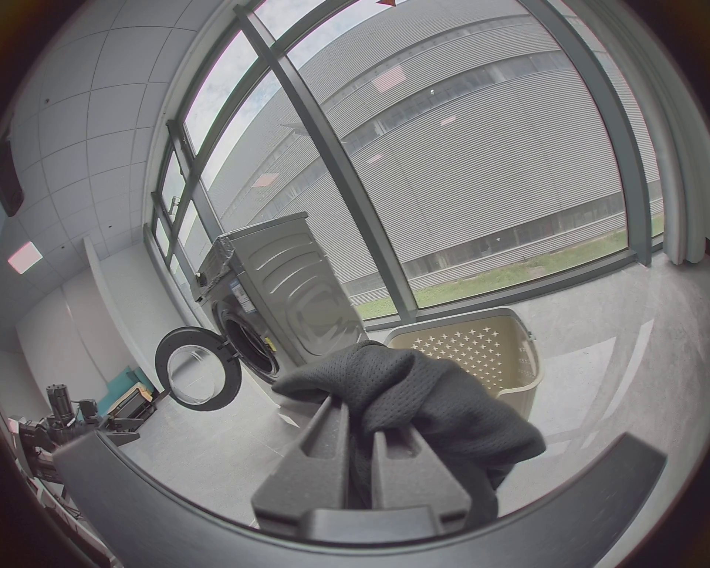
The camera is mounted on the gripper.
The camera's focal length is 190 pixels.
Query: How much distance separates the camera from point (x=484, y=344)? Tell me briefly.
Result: 0.462 m from the camera.
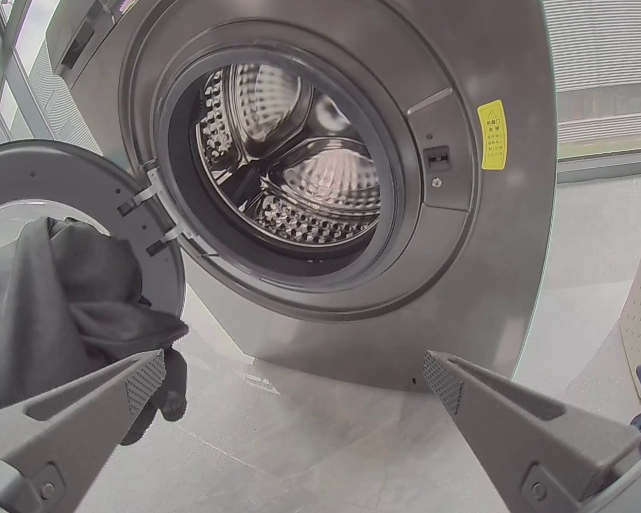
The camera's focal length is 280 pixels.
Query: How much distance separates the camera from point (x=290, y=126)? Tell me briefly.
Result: 0.542 m from the camera.
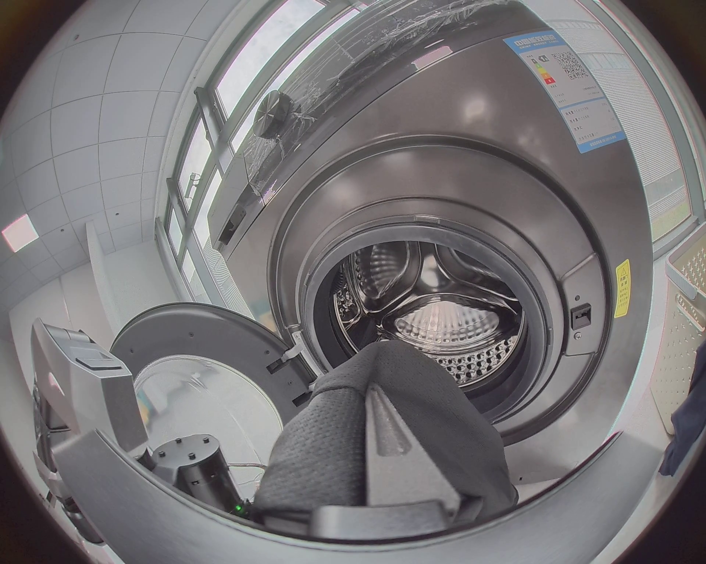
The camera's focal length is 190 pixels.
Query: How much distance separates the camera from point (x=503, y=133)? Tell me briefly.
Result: 0.094 m from the camera.
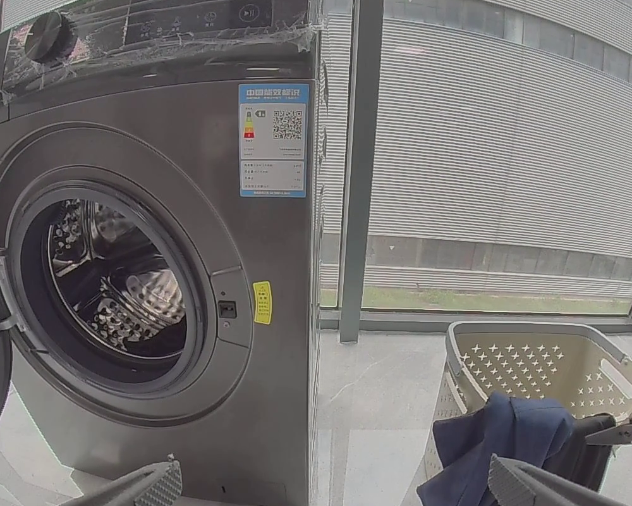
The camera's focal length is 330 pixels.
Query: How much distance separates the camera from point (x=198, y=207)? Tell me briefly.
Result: 0.345 m from the camera.
